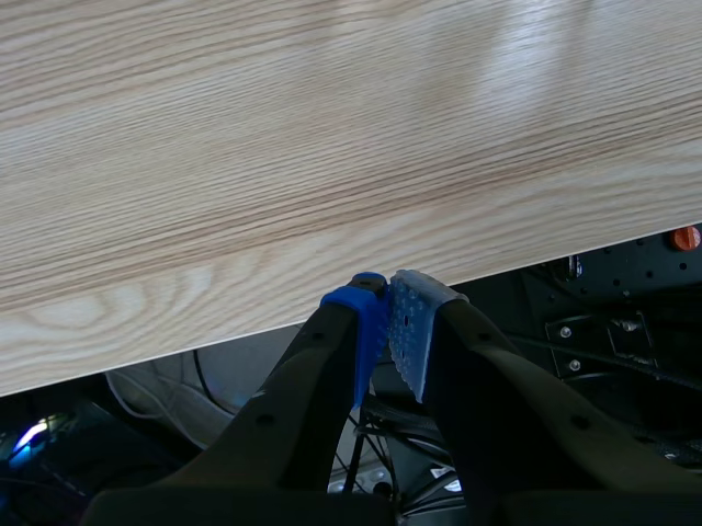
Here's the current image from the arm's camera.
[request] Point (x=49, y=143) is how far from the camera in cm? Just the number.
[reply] 19.9
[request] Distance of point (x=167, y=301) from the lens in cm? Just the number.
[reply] 19.0
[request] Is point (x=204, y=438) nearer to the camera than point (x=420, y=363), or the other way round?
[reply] point (x=420, y=363)
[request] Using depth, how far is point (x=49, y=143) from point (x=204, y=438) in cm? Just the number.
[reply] 85.4
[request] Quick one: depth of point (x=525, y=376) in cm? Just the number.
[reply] 7.8
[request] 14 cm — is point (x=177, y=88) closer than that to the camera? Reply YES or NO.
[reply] NO.
